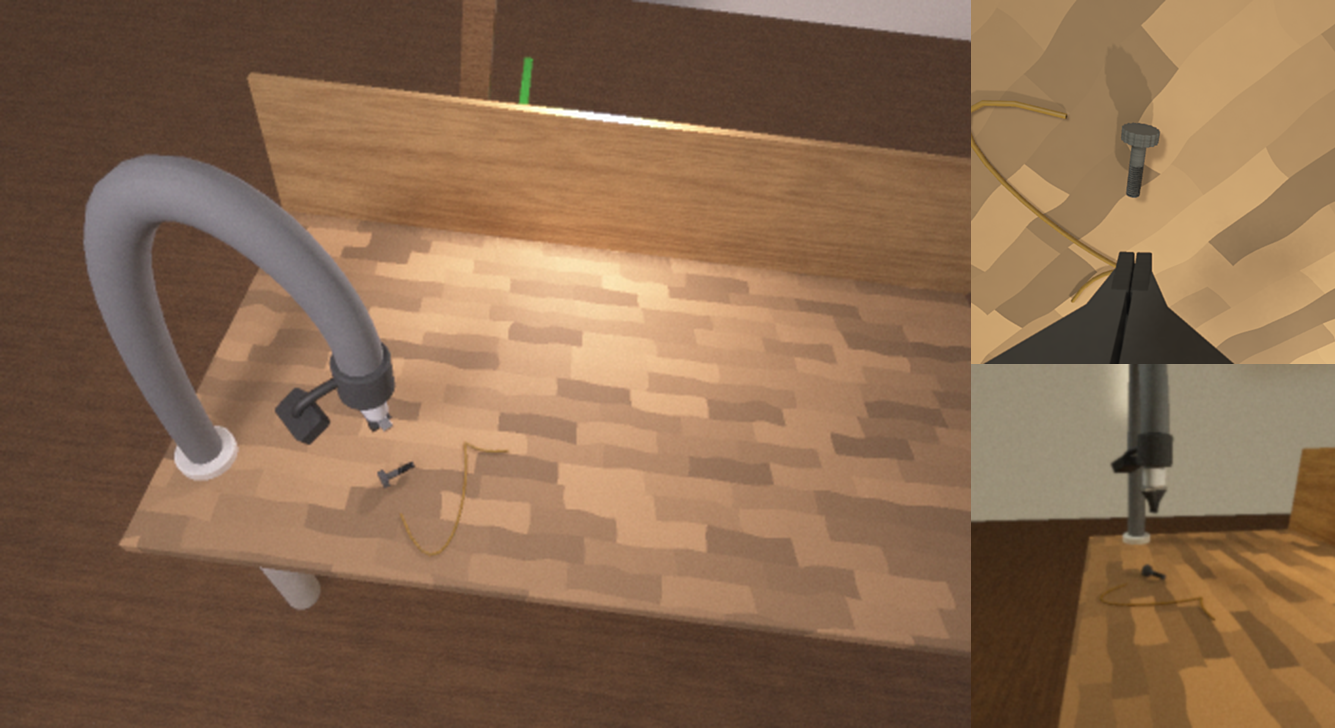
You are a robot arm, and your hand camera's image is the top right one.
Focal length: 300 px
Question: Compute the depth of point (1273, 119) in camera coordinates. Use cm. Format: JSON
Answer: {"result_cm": 22.8}

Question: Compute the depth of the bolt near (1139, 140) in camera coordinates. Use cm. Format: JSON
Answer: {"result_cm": 21.5}

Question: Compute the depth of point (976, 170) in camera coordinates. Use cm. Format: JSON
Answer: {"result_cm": 26.9}

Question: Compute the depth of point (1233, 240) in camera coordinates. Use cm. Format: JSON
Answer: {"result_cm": 28.2}

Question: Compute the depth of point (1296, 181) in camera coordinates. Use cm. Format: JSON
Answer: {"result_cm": 24.9}

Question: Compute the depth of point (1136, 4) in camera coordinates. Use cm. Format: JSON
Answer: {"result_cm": 20.1}

